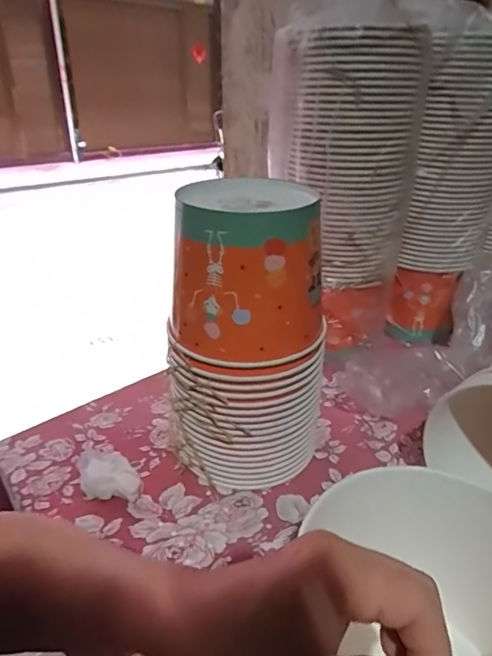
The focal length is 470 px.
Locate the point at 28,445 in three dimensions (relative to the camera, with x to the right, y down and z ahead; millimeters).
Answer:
(-258, 140, 555)

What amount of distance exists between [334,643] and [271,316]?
10.19 inches

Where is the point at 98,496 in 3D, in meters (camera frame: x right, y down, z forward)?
(-0.151, 0.172, 0.477)

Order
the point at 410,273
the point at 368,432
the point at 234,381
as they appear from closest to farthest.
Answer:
the point at 234,381 → the point at 368,432 → the point at 410,273

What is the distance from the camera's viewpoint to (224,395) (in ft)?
1.431

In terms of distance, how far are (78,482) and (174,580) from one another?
313mm

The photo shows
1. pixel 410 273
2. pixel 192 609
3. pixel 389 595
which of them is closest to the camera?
pixel 389 595

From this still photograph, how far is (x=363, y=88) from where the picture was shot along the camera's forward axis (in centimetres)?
52.8

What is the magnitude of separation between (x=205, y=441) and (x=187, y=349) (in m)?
0.103

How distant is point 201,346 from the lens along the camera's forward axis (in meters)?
0.424

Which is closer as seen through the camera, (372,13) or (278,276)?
(278,276)

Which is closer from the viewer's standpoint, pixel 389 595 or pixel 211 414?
pixel 389 595

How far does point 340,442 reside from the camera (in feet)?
1.839

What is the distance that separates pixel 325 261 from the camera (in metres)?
0.614

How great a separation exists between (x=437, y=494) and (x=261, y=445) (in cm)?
18.6

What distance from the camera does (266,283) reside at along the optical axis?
1.288 feet

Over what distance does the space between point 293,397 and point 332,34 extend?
0.394m

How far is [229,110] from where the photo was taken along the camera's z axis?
4.305 ft

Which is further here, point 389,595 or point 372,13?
point 372,13

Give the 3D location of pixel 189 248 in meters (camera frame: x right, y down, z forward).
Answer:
(-0.048, -0.068, 0.398)

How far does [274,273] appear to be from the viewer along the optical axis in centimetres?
39.2

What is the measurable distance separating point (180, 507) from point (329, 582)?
1.030ft

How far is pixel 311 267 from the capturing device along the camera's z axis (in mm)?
414
